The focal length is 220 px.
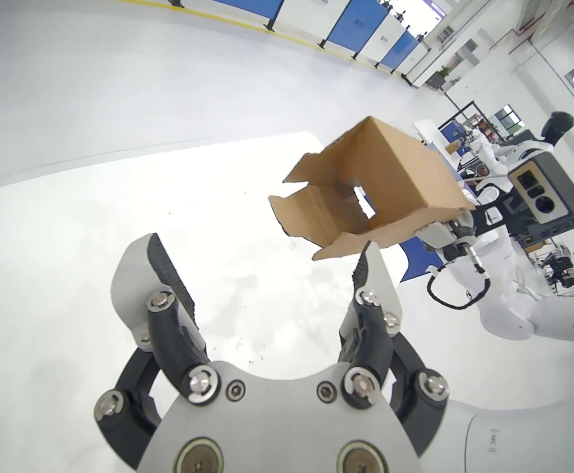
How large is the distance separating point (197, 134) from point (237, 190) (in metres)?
1.212

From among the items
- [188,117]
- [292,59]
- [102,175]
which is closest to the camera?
[102,175]

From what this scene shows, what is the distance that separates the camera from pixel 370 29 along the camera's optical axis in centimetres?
372.0

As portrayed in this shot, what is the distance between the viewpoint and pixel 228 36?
221.4 cm

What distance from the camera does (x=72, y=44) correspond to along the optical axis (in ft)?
4.031

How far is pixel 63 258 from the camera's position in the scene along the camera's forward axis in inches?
11.37

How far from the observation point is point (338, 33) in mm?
3494

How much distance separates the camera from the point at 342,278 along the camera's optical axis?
541 mm

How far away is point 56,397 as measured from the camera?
22.8cm

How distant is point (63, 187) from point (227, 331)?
353 mm

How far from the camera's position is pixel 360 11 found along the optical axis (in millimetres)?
3297

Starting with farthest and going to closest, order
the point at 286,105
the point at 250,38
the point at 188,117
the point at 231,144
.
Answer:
the point at 250,38 > the point at 286,105 > the point at 188,117 > the point at 231,144

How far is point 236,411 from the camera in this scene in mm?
53

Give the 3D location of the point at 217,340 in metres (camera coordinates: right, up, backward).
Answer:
(-0.100, -0.161, -0.345)

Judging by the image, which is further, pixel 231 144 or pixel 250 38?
pixel 250 38

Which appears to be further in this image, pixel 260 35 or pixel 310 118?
pixel 260 35

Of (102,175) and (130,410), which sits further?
(102,175)

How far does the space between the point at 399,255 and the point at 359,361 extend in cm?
74.3

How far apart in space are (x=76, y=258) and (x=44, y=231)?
0.061m

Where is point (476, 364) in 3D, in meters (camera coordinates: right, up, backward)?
(2.079, -1.289, -2.089)

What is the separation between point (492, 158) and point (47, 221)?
259.8cm

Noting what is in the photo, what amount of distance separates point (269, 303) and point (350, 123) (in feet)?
9.860

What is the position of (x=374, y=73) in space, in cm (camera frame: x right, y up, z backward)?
(211.0, 374.5, -455.1)
